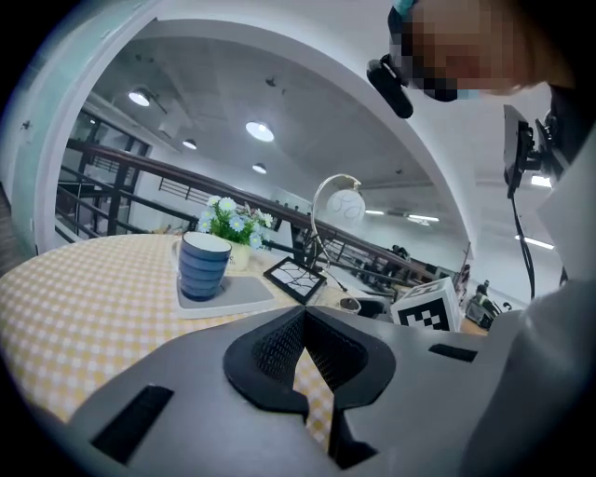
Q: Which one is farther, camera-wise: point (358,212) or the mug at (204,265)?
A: Point (358,212)
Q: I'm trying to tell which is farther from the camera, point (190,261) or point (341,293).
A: Point (341,293)
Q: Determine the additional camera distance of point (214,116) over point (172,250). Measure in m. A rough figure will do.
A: Roughly 2.56 m
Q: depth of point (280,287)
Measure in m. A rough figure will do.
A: Roughly 0.36 m
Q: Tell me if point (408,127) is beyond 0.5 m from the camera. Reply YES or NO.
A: YES
